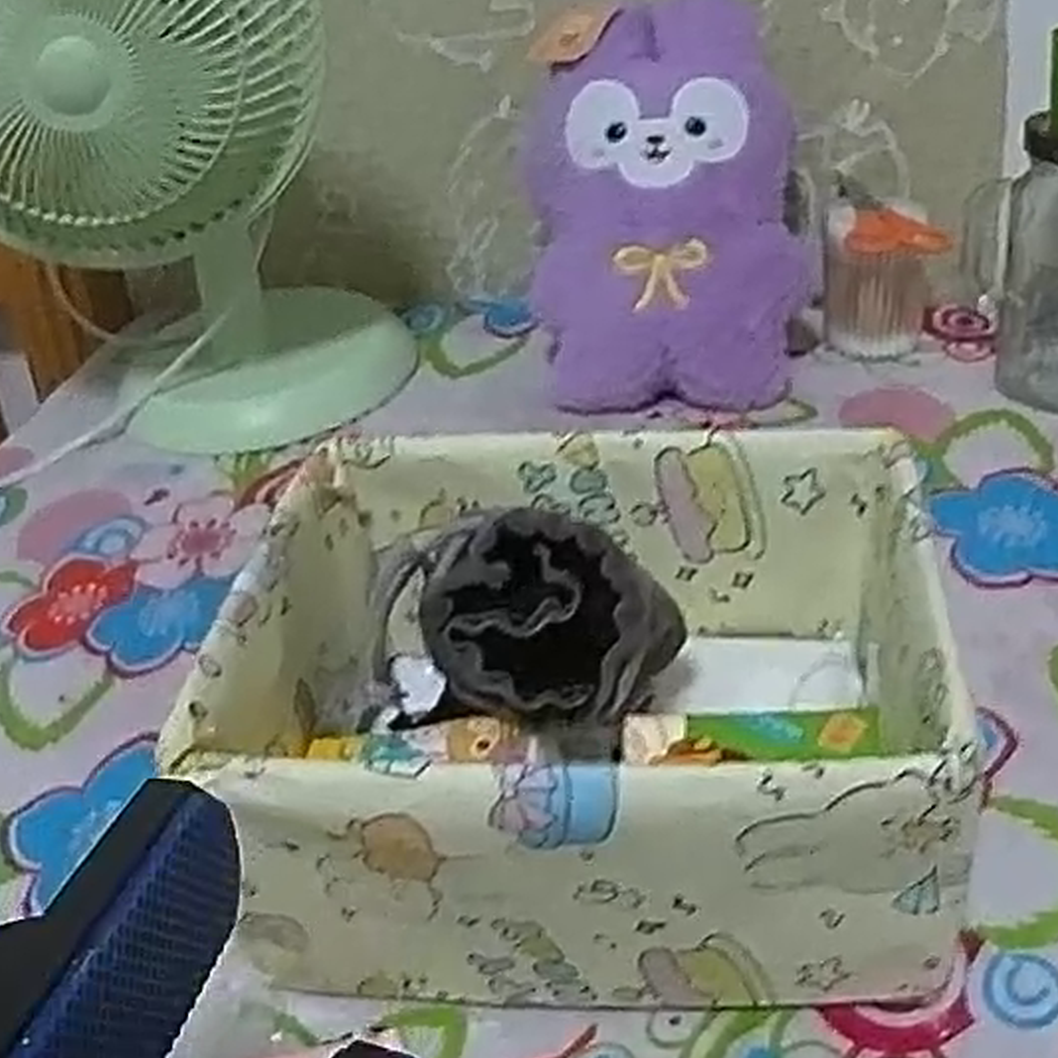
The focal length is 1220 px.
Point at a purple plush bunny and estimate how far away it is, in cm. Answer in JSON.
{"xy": [654, 157], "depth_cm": 58.5}
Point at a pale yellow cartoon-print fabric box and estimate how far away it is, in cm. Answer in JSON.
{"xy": [444, 882], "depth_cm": 27.6}
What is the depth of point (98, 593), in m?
0.485
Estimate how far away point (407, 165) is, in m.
0.700
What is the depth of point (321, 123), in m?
0.691
